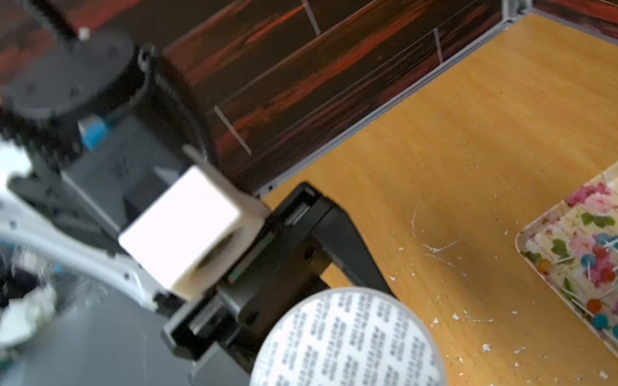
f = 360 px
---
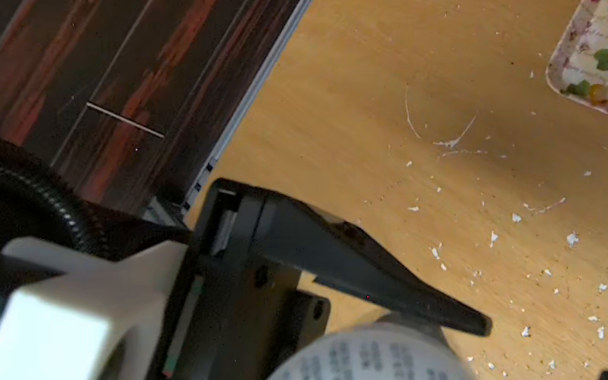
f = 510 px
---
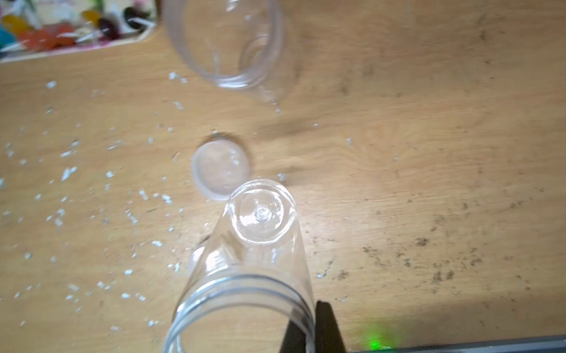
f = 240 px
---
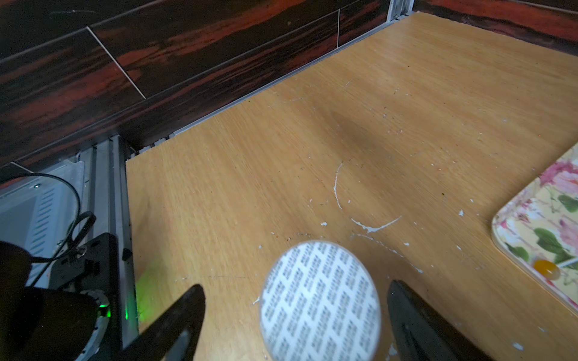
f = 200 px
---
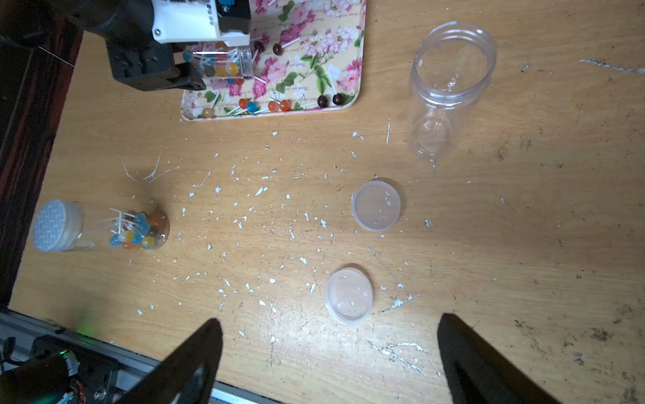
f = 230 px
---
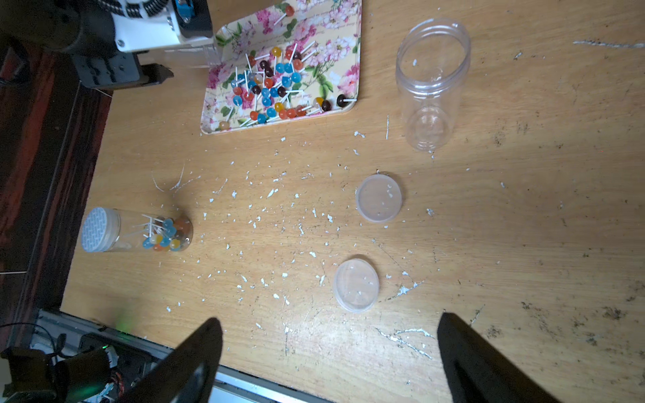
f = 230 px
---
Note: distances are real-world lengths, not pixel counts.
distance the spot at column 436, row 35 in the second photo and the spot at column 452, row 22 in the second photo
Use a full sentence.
The direct distance between the spot at column 436, row 35 in the second photo and the spot at column 452, row 22 in the second photo works out to 22 millimetres.
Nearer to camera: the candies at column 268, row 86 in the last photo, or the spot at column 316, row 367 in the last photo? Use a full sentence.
Comparing how far the candies at column 268, row 86 in the last photo and the spot at column 316, row 367 in the last photo are from the camera, the nearer is the spot at column 316, row 367 in the last photo.
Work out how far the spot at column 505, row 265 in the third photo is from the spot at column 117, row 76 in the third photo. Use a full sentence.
In the real scene, the spot at column 505, row 265 in the third photo and the spot at column 117, row 76 in the third photo are separated by 430 millimetres, point to point.
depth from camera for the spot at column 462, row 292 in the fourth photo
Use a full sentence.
The estimated depth of the spot at column 462, row 292 in the fourth photo from the camera is 183 millimetres.
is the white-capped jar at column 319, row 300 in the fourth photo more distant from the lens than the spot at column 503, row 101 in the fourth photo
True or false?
false
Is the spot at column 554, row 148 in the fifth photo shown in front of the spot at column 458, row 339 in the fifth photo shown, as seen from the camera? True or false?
false
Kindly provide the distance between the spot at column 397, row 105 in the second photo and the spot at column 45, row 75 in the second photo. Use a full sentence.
Measured point to point, the spot at column 397, row 105 in the second photo and the spot at column 45, row 75 in the second photo are 416 millimetres apart.
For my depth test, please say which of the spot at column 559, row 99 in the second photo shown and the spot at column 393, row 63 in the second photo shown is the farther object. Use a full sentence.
Between the spot at column 559, row 99 in the second photo shown and the spot at column 393, row 63 in the second photo shown, the more distant from the lens is the spot at column 393, row 63 in the second photo shown.
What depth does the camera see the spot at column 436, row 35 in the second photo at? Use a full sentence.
The photo places the spot at column 436, row 35 in the second photo at a depth of 536 millimetres.
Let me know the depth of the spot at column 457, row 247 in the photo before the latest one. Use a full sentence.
The spot at column 457, row 247 in the photo before the latest one has a depth from the camera of 237 millimetres.
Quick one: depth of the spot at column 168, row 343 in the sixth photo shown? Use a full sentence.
The distance between the camera and the spot at column 168, row 343 in the sixth photo shown comes out to 367 millimetres.
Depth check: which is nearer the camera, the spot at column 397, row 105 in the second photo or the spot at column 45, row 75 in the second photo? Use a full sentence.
Measured from the camera, the closer of the spot at column 397, row 105 in the second photo and the spot at column 45, row 75 in the second photo is the spot at column 397, row 105 in the second photo.
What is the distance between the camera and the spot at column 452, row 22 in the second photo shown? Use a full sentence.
The photo places the spot at column 452, row 22 in the second photo shown at a depth of 527 millimetres.
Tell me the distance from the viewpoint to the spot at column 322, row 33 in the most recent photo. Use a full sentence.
In camera coordinates, the spot at column 322, row 33 in the most recent photo has a depth of 355 millimetres.
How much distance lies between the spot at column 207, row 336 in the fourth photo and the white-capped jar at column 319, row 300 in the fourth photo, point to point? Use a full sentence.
A straight line from the spot at column 207, row 336 in the fourth photo to the white-capped jar at column 319, row 300 in the fourth photo would be 167 millimetres long.
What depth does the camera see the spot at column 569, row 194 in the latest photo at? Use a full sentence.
Measured from the camera, the spot at column 569, row 194 in the latest photo is 212 millimetres away.
